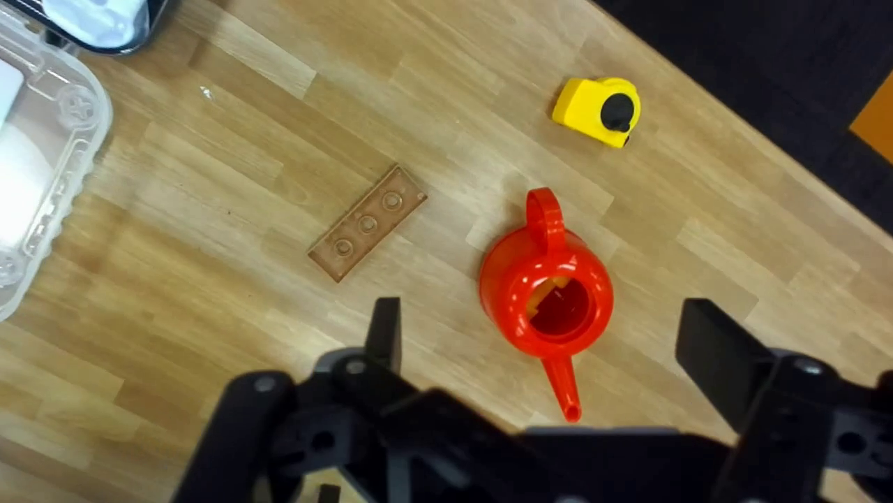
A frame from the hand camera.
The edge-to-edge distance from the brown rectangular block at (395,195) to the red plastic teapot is 73 mm.
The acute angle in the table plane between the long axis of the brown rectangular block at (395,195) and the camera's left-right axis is 44 degrees.
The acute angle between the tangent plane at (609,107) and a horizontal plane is 7 degrees.
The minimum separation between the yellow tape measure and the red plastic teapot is 57 mm.
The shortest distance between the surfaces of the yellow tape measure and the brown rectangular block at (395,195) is 127 mm.
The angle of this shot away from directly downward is 14 degrees.
